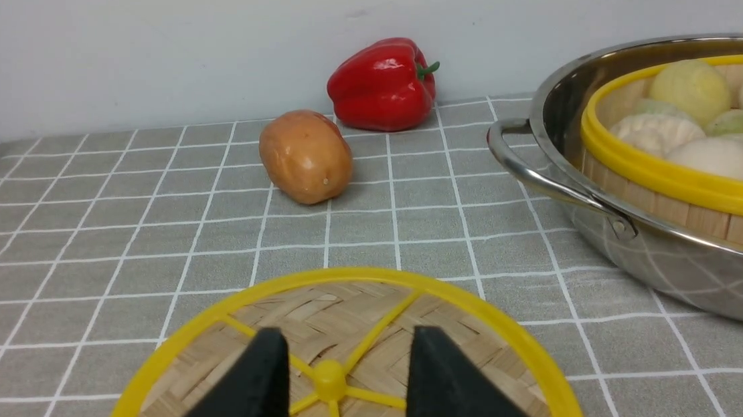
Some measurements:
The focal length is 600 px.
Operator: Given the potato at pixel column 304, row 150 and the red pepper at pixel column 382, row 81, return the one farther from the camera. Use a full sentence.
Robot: Between the potato at pixel column 304, row 150 and the red pepper at pixel column 382, row 81, the object deeper in the scene is the red pepper.
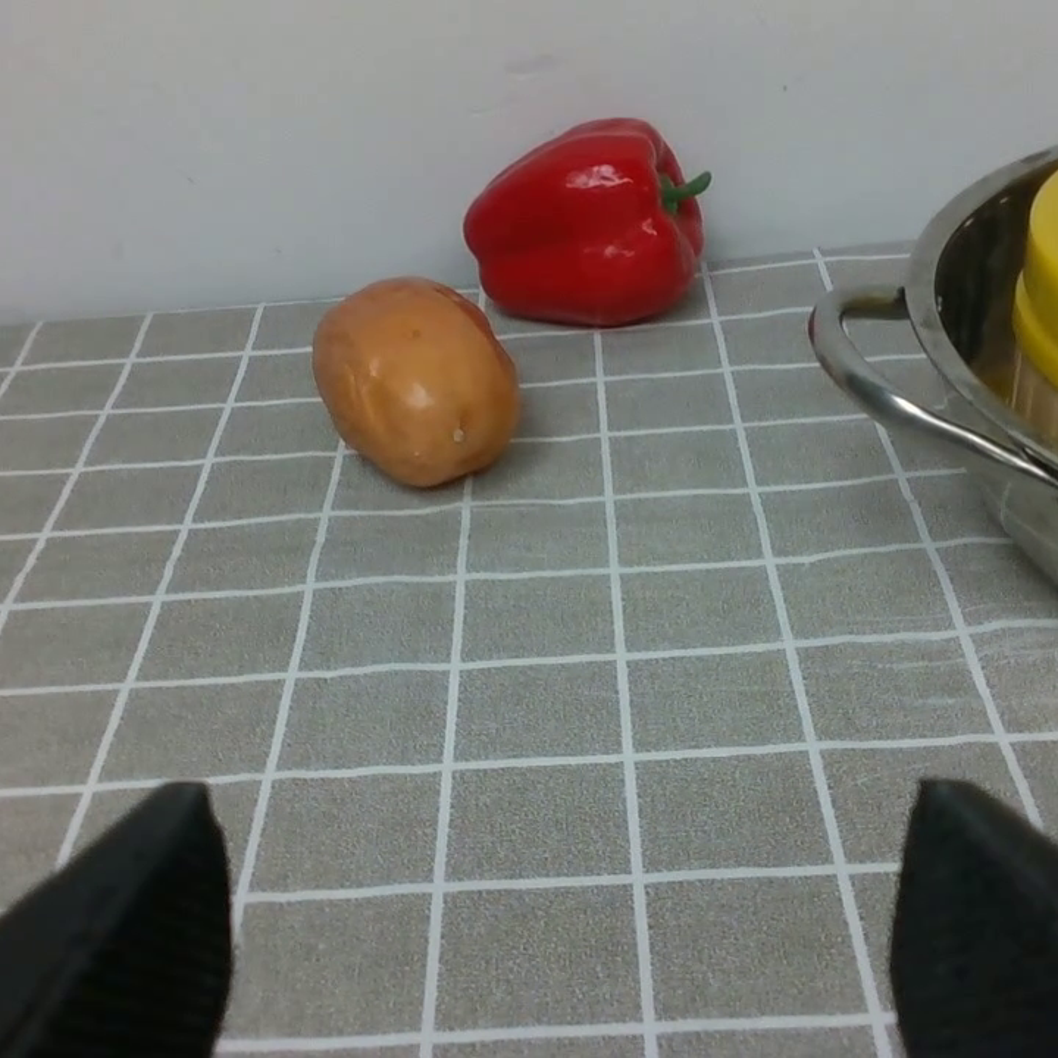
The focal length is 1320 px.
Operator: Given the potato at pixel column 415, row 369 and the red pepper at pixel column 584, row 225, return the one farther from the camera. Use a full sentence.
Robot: Between the potato at pixel column 415, row 369 and the red pepper at pixel column 584, row 225, the object deeper in the scene is the red pepper.
